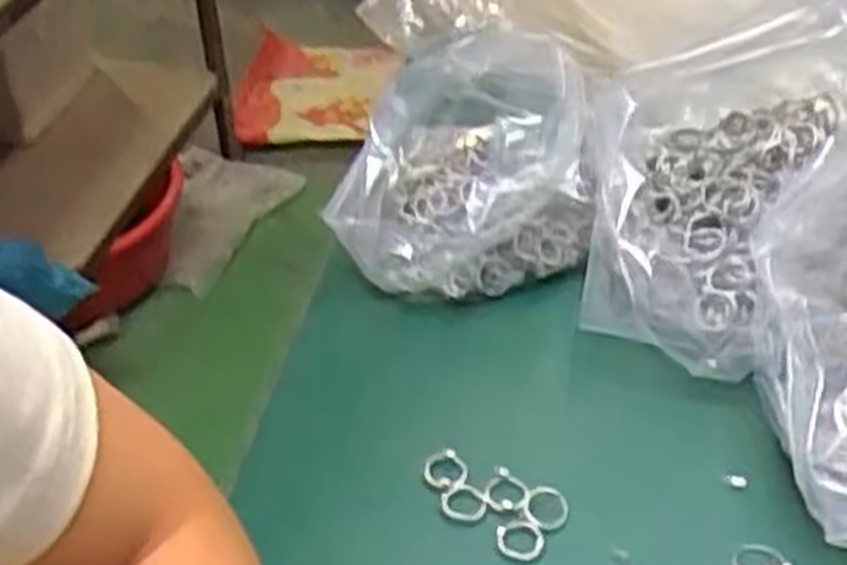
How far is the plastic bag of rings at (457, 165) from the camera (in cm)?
60.7
